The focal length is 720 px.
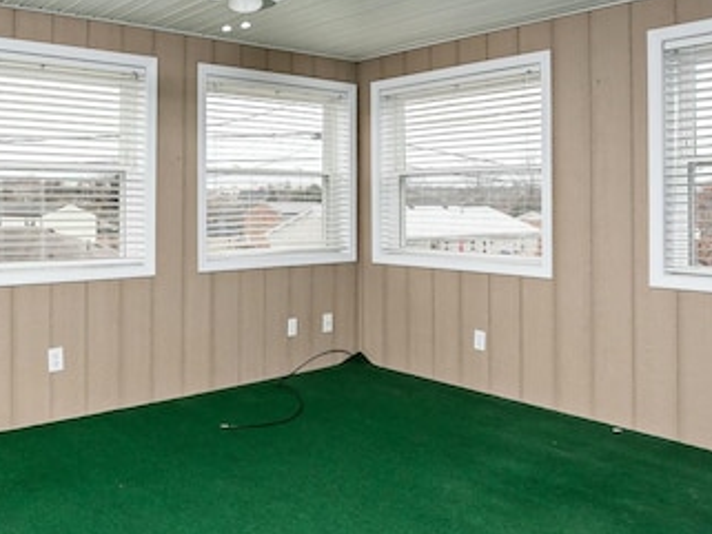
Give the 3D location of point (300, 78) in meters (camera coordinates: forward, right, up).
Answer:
(5.03, -0.40, 1.34)

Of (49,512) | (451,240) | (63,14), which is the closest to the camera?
(49,512)

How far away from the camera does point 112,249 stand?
417cm

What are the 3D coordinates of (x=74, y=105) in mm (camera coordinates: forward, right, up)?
(3909, -1626, 933)

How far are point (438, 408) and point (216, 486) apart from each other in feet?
5.58

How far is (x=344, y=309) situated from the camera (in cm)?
550

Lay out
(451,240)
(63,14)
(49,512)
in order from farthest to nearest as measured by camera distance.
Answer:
(451,240) → (63,14) → (49,512)

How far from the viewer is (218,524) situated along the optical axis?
111 inches

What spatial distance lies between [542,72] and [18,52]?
3017 mm

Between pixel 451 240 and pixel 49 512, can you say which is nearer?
pixel 49 512

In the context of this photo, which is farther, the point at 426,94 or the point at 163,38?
the point at 426,94

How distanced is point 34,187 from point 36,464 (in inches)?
58.6

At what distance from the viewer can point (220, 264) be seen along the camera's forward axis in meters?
4.67

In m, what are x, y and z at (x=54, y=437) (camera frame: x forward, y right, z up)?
(3.69, -1.59, -0.90)

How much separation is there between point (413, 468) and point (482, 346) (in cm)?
149

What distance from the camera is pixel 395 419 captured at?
425cm

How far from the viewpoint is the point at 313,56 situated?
510cm

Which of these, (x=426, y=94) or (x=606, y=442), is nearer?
(x=606, y=442)

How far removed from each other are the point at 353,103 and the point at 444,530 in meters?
3.33

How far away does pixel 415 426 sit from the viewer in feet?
13.6

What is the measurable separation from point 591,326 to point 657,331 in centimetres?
36

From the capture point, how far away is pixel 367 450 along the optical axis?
374 cm

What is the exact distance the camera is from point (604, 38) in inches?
163
